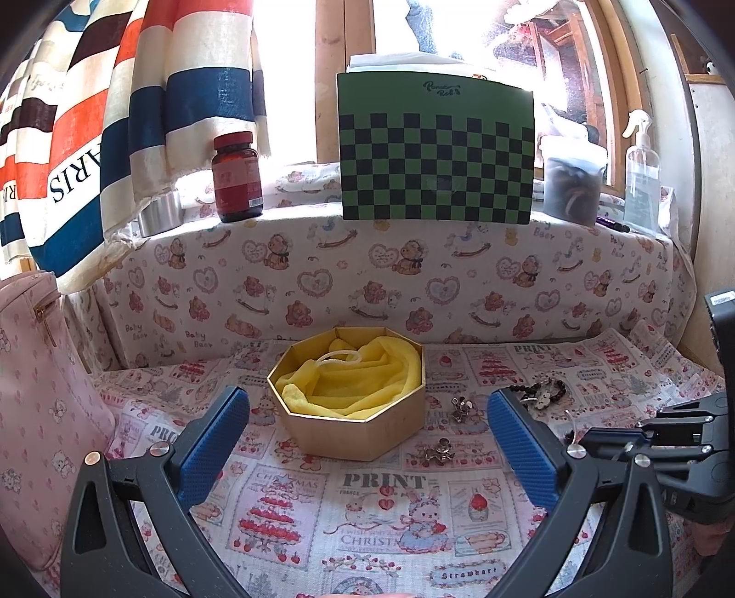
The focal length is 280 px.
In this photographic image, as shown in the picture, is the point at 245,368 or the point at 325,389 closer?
the point at 325,389

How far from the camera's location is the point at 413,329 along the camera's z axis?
12.35 inches

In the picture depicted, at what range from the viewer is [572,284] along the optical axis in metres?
0.28

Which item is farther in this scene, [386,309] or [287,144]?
[287,144]

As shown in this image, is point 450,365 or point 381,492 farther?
point 450,365

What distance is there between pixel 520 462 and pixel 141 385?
1.256ft

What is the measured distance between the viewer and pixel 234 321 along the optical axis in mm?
318

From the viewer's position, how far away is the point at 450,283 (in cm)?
28.6

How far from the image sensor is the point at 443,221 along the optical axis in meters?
0.25

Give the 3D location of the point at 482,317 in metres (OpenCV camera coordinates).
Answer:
(0.133, 0.011, 0.303)

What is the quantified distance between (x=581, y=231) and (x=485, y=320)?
163 mm

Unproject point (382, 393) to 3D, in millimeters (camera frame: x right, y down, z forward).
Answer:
(13, 64, 205)

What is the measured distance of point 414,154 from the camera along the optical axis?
8.07 inches

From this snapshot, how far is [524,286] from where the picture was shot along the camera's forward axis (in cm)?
28.0

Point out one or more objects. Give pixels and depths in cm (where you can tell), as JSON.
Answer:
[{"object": "yellow-lined box", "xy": [352, 433], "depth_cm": 16.3}, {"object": "jar", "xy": [238, 177], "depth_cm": 26.1}, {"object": "checkered board", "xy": [437, 147], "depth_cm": 20.1}, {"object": "tablecloth", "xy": [386, 515], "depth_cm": 13.4}, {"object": "pouch", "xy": [42, 405]}]

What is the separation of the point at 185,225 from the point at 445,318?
353 millimetres

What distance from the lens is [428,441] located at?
0.19 m

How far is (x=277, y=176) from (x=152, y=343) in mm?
318
